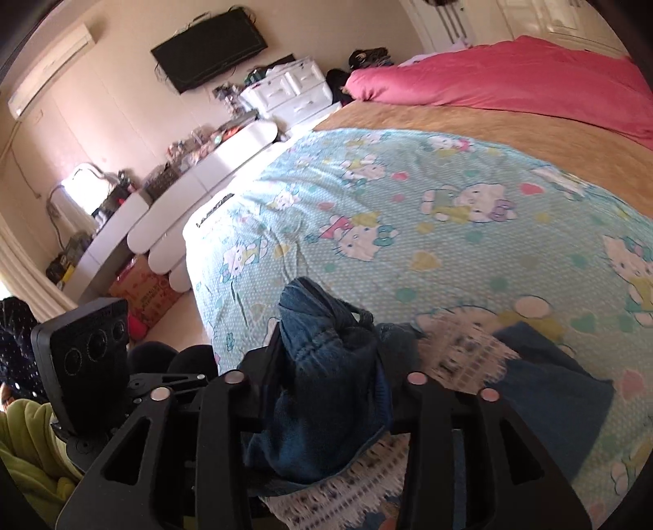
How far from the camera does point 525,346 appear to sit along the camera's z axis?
130 millimetres

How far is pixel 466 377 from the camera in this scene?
0.133 m

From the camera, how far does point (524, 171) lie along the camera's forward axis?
0.823 ft

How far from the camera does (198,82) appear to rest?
4.026 feet

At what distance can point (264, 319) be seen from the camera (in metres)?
0.307

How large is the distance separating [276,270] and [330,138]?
19.74 inches

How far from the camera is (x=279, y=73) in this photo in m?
1.282

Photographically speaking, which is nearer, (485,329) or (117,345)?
(117,345)

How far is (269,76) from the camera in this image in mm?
1278

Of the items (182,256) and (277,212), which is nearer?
(277,212)

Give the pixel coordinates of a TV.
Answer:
[208,49]

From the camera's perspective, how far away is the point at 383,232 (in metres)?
0.317

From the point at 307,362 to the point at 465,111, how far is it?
0.666 metres

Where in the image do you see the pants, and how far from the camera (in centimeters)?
[326,359], 9.1 centimeters

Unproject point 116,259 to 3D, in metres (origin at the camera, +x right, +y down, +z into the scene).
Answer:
(-1.489, -0.068, 1.341)

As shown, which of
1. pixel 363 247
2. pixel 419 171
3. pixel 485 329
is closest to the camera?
pixel 485 329

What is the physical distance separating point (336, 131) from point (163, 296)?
1.545 meters

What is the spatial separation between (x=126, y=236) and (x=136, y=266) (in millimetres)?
218

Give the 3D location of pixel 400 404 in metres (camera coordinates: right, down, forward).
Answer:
(0.023, 0.041, 0.064)

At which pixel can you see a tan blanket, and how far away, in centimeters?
[469, 126], 39.8 centimeters

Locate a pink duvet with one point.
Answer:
(509, 77)
